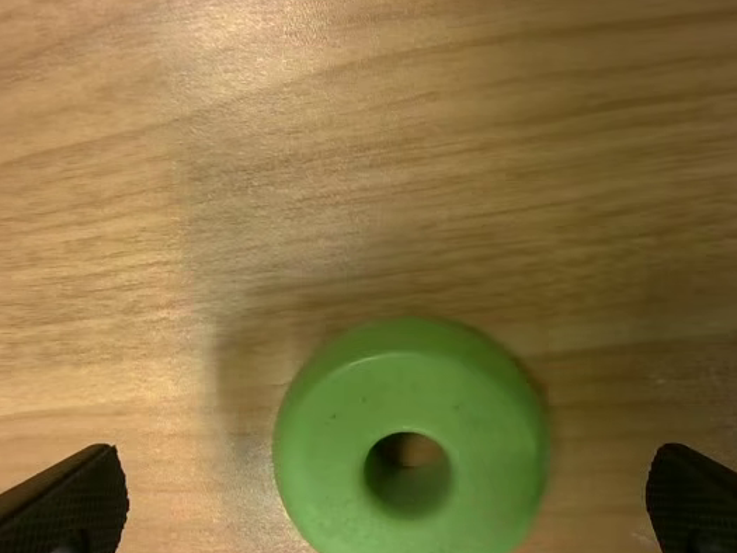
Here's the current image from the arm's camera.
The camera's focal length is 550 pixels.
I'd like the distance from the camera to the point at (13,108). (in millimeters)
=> 114 mm.
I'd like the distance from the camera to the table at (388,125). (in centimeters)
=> 10.6 cm.
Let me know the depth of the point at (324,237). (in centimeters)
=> 11.1 cm.
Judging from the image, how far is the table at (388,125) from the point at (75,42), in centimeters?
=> 6.4 cm.
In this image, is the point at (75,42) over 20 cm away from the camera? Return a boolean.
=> False
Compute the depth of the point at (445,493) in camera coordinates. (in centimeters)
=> 9.9 cm.
